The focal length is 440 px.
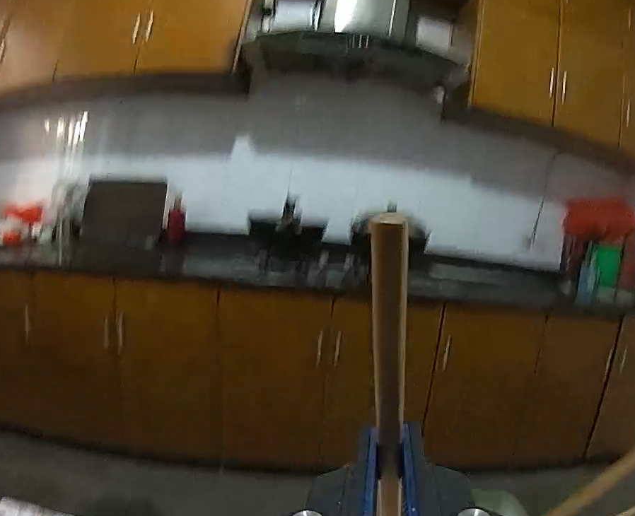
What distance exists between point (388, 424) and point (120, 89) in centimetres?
204.3

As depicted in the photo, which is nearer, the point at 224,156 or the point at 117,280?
the point at 117,280

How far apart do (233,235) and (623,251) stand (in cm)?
186.5

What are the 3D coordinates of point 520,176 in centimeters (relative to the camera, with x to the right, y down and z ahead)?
(98.0, -43.3, 196.8)

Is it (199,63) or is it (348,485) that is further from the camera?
(199,63)

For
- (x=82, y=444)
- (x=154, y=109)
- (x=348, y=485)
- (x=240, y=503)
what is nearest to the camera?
(x=348, y=485)

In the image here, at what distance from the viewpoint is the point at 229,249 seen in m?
1.838

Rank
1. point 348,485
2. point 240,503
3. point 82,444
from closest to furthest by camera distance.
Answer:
point 348,485 → point 240,503 → point 82,444

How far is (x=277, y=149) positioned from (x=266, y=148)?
2.02 inches

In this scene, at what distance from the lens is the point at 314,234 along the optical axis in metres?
1.618

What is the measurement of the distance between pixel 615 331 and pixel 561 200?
79.4cm

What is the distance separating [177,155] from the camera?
1925mm

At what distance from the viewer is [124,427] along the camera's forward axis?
4.765ft

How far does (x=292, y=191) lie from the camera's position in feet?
6.403

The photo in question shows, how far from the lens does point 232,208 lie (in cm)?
195.0

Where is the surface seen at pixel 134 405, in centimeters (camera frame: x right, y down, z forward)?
(-69.1, 50.7, 144.2)

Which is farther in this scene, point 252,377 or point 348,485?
point 252,377

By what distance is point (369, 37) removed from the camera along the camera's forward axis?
1.439m

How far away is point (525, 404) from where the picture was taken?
149.1 centimetres

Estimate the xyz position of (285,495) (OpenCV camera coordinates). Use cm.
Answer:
(-14.1, 83.6, 139.7)

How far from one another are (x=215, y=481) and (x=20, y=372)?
2.997 feet

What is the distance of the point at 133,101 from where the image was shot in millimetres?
1896

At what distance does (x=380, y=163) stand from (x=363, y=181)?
0.380 ft
